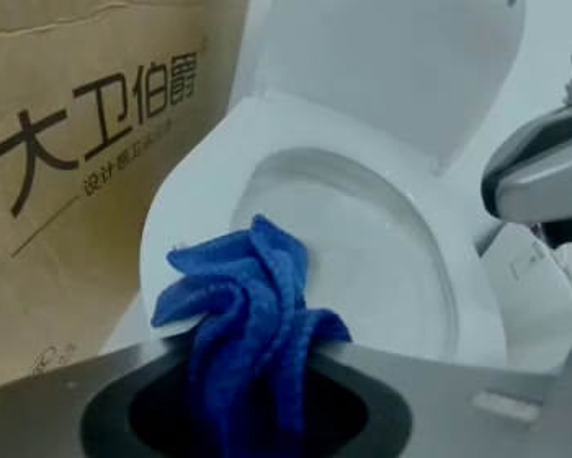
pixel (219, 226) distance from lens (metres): 0.179
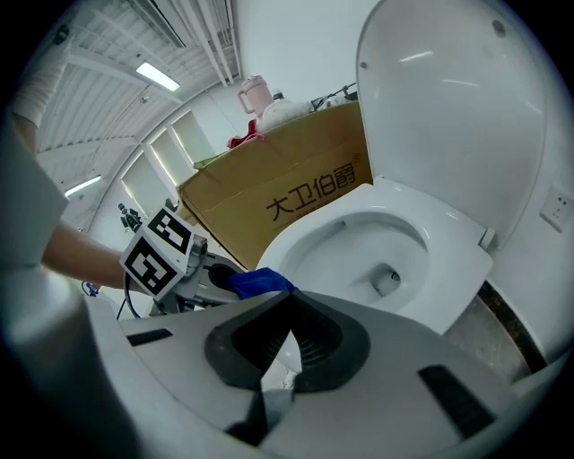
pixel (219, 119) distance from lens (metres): 2.660
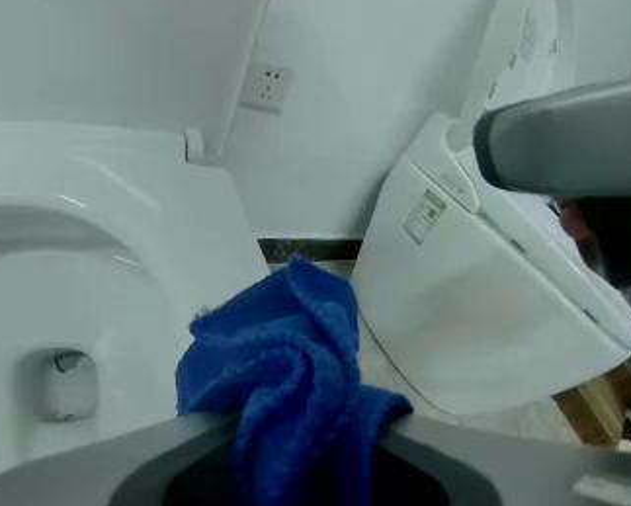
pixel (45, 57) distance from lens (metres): 0.146
